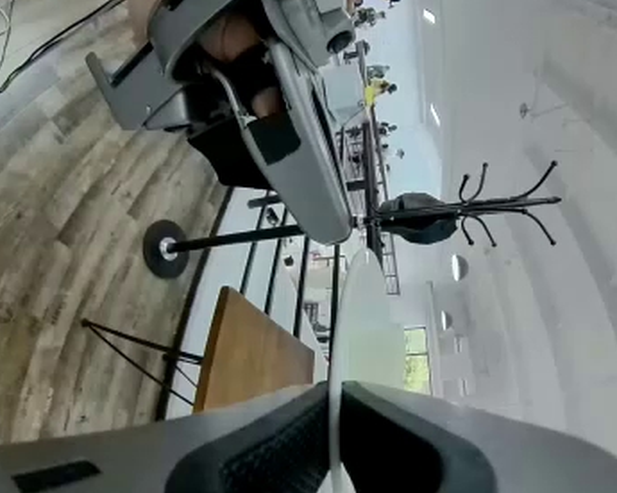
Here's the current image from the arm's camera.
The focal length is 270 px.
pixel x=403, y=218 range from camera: 1.05 m
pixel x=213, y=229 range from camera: 1.90 m
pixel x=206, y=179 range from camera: 1.88 m
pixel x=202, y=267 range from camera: 1.71 m
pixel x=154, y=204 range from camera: 1.44 m
